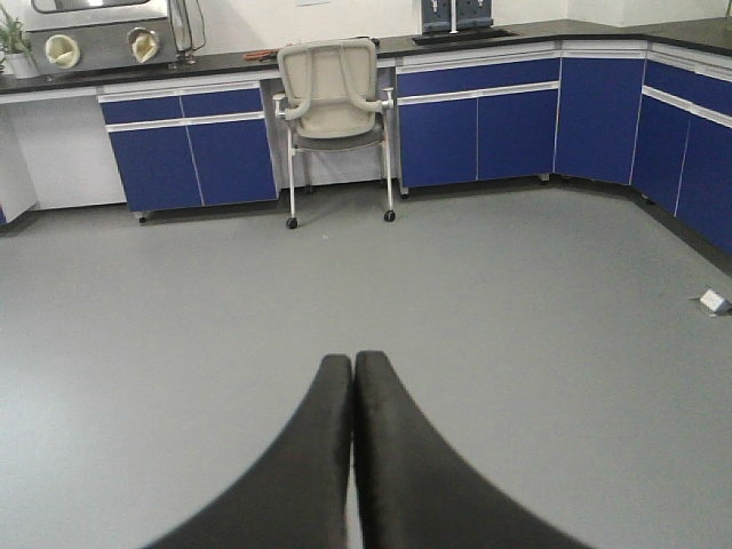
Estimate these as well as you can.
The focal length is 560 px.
- What's the camera's distance to the spot at (408,148)?
- 2.81 meters
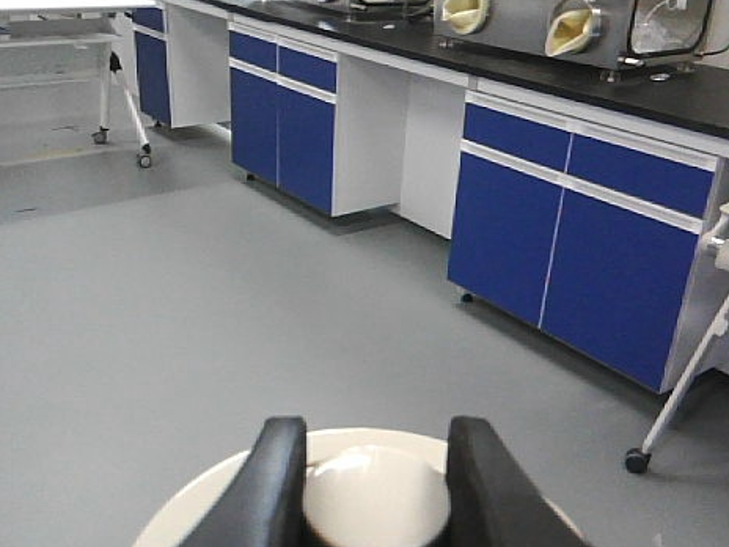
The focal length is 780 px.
- What's the camera's distance to the spot at (720,172)?
- 1.68 meters
